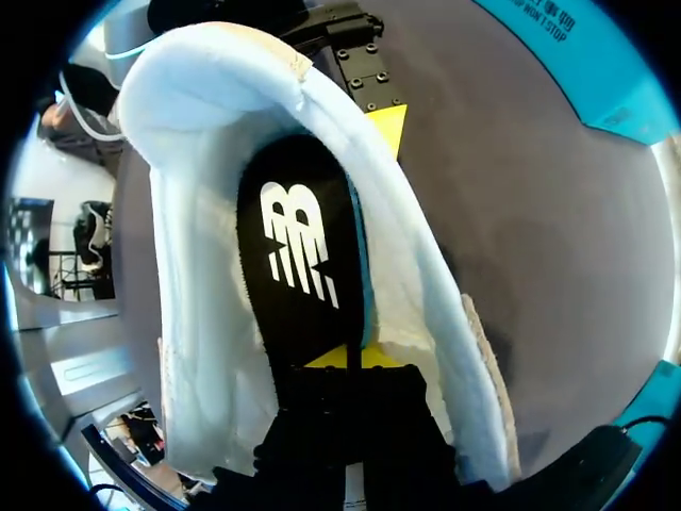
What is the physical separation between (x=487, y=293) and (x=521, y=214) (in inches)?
2.28

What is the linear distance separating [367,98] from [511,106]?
11.7 centimetres

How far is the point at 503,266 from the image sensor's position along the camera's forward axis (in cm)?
11.8

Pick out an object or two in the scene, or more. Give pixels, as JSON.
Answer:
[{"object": "black insole", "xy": [303, 245]}]

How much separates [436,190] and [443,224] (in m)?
0.02

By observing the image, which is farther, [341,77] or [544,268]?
[341,77]

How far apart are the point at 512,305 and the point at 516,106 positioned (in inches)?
6.12

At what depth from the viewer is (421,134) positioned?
12.6cm

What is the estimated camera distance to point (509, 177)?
0.12m

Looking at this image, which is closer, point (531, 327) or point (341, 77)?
point (531, 327)

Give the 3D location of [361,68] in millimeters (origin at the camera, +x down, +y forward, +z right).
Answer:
(-156, 131, 5)

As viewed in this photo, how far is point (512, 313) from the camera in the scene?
0.12 meters

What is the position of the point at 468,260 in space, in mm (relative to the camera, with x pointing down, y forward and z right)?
(-1, 122, 68)

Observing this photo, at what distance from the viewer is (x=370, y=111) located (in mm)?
131

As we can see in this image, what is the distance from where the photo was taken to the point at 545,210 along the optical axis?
112 mm

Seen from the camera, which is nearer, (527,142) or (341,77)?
(527,142)

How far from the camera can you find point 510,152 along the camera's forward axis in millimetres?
116

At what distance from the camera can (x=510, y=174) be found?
116 millimetres
